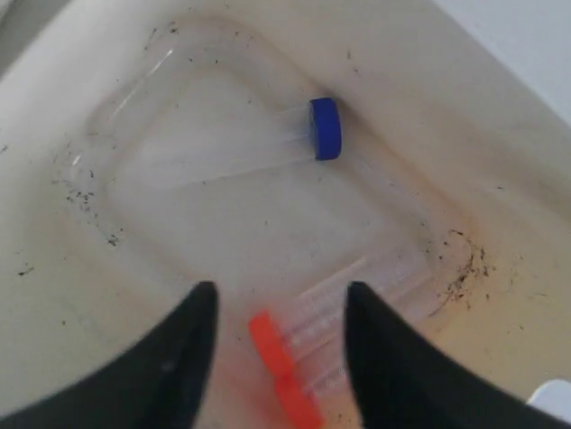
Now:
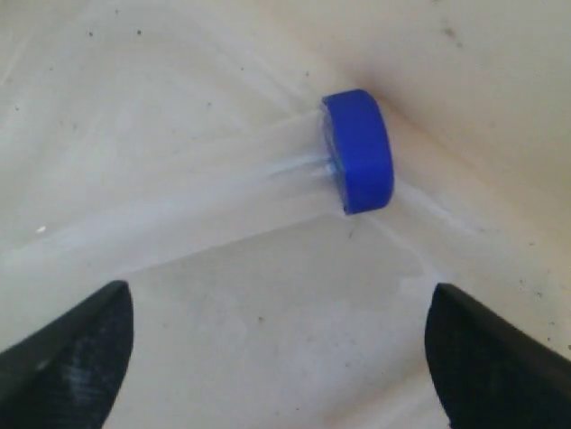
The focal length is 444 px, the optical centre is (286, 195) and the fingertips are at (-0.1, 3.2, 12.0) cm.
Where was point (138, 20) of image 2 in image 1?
[216, 55]
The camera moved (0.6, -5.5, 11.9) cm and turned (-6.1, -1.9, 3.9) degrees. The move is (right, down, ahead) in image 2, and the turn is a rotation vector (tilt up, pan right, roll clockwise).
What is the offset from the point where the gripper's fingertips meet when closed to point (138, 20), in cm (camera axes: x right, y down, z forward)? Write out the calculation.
Match in image 1: (216, 55)
Lens distortion: small
With the camera's turn undone = (216, 55) rotated by (6.1, 1.9, -3.9) degrees = (217, 7)
Parallax in x = 217 - 138 = 79 px
Pixels from centre = 217 - 286 = -69 px
Depth = (focal length * move right - pixels from centre * move ahead) / parallax = (444 * 0.6 - (-69) * 11.9) / 79 = (266.4 - (-821.1)) / 79 = 1087.5 / 79 = 13.8 cm
Right of the camera = (x - centre x) * depth / focal length = (138 - 286) * 13.8 / 444 = -4.6 cm
Down from the camera = (y - centre y) * depth / focal length = (20 - 195) * 13.8 / 444 = -5.4 cm
From the fingertips = (right, down, depth) - fingertips = (-4.6, -5.4, 13.8) - (-0.1, 3.2, 12.0) = (-4.5, -8.6, 1.8) cm
Would closing now pinch that exact spot? no
